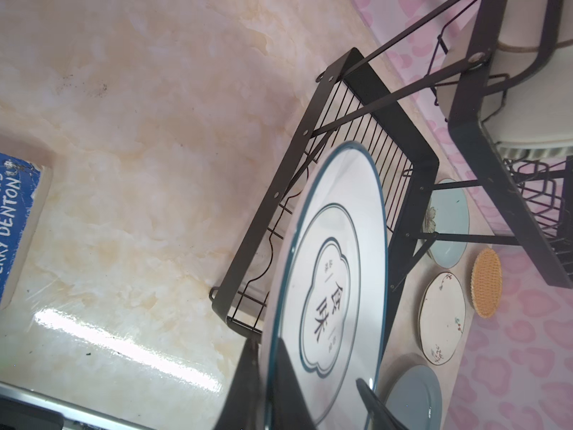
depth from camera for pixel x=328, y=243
About 160 mm.
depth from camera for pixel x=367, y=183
About 173 mm.
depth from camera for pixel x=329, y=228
About 158 mm.
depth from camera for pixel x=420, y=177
About 516 mm.
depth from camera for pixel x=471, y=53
About 192 mm.
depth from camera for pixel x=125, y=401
About 260 mm.
